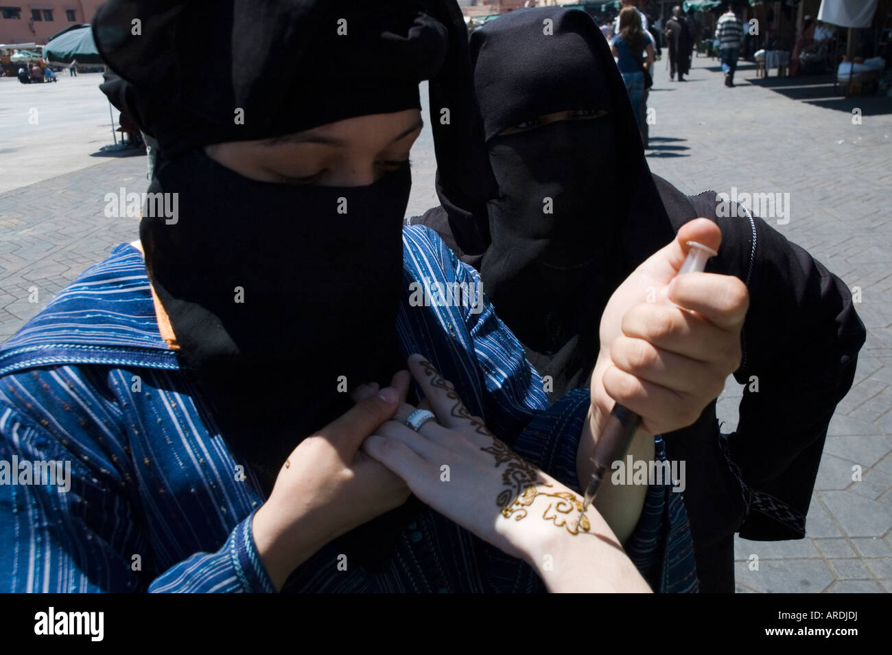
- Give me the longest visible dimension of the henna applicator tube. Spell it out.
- Fourteen centimetres
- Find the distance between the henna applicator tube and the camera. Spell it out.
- Fifty-two centimetres
